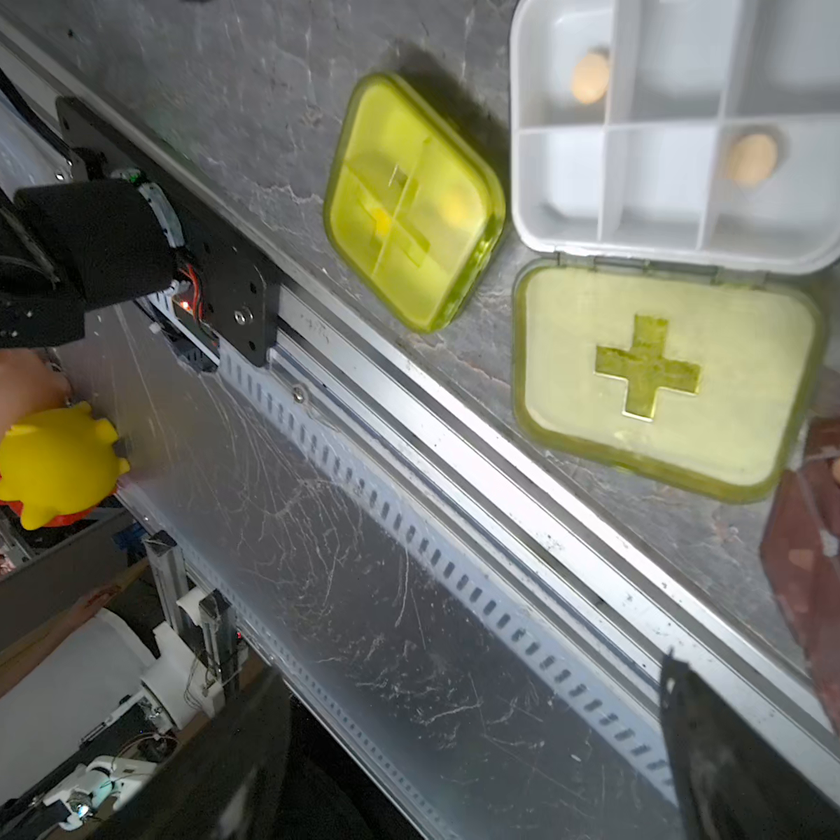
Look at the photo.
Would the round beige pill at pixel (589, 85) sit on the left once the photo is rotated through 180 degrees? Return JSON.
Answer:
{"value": "yes"}
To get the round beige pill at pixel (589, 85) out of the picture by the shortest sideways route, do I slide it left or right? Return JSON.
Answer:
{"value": "right"}
